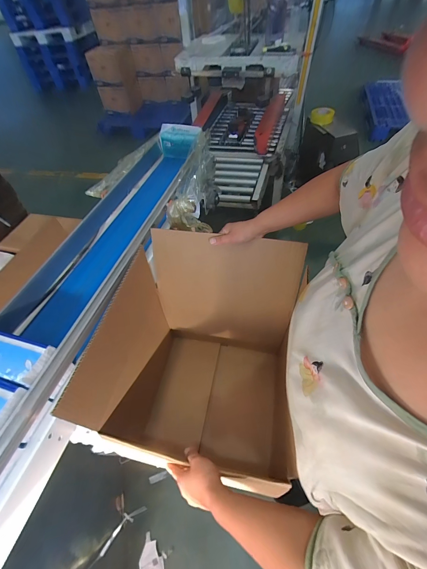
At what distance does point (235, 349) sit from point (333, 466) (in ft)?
2.038

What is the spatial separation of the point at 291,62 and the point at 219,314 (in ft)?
5.009

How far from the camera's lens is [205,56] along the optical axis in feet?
4.903

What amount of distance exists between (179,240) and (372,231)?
1.372 ft

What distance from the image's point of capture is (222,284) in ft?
2.078

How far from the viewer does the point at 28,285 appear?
513mm

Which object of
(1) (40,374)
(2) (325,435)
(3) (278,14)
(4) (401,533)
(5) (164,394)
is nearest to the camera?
(4) (401,533)

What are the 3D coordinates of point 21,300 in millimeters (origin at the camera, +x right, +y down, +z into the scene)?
(-376, 32, 501)

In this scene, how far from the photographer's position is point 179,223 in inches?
26.64

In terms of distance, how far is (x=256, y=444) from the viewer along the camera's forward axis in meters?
0.682

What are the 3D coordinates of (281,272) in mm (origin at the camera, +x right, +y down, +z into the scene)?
(158, -27, 591)

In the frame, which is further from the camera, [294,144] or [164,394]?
[294,144]

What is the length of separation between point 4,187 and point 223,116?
163.9 cm

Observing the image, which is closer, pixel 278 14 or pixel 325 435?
pixel 325 435

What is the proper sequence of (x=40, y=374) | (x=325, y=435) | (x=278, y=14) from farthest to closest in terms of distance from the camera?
(x=278, y=14) → (x=40, y=374) → (x=325, y=435)

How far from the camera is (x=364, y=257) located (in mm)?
229

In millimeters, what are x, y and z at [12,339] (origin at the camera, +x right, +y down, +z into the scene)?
(-320, 88, 407)

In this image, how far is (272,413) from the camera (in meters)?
0.716

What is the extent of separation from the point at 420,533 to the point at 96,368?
496mm

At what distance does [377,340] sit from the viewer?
0.192 metres

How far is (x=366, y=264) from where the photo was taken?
225mm

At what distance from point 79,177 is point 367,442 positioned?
9.655ft

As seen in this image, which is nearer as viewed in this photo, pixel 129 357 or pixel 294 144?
pixel 129 357
